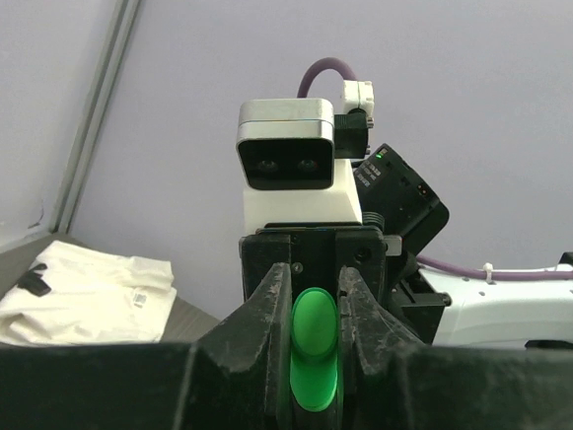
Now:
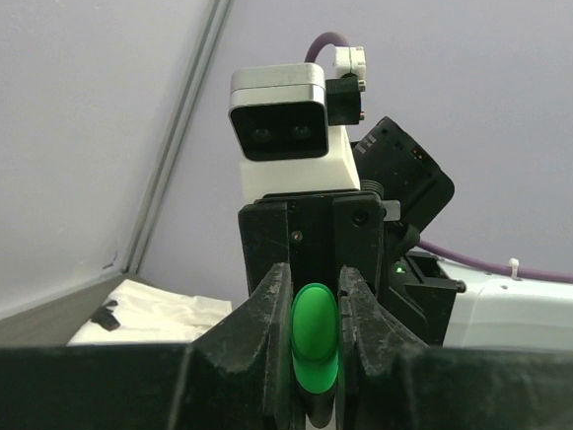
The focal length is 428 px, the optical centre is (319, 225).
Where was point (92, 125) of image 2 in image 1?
[4, 74]
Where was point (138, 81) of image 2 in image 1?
[57, 25]
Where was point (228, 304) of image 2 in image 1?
[167, 264]
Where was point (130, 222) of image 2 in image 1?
[57, 178]
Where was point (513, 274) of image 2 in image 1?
moved
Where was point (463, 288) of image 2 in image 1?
moved
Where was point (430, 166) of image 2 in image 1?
moved
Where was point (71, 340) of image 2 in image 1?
out of view
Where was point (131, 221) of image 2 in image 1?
[58, 177]
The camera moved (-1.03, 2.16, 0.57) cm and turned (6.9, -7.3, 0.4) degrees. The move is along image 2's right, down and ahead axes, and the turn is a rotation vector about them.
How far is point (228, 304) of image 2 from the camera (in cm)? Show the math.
Same point in image 1: (167, 264)
Lens distortion: small
Without the rotation = (167, 264) rotated by (-6.9, 7.3, -0.4) degrees = (224, 315)
Shift in y = 315 - 304 = 11 px
Pixels from centre = 315 - 225 = 90 px
Depth = (focal length × move down - pixels from centre × move ahead) / shift = (428 × 2.16 - 90 × 0.57) / 11 = (924.48 - 51.3) / 11 = 873.18 / 11 = 79.4 cm
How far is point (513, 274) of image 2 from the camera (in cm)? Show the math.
Same point in image 1: it moved, so can't triangulate
Depth by eye ≈ 30.5 cm
